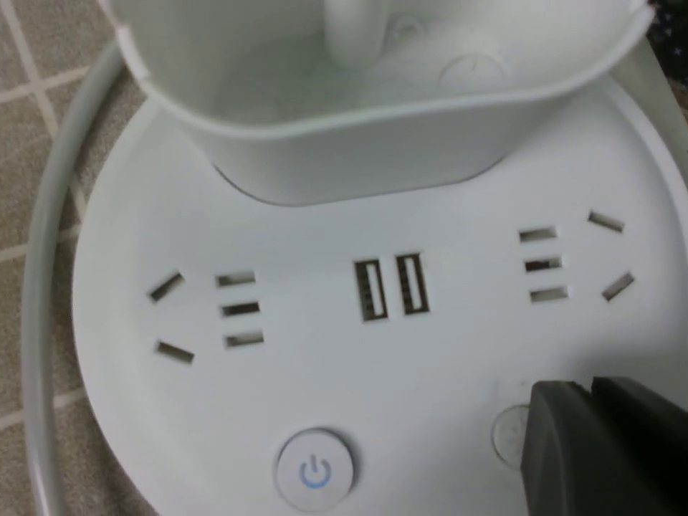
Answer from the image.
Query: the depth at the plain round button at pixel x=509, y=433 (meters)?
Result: I'd estimate 0.13 meters.
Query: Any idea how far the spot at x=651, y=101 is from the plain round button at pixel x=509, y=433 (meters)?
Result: Looks like 0.09 meters.
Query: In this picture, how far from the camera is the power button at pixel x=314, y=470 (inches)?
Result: Close to 5 inches.
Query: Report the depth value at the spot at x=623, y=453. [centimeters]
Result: It's roughly 9 centimeters from the lens.
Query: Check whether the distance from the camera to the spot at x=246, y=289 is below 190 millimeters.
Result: Yep
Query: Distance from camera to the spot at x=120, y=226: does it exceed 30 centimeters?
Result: Nope
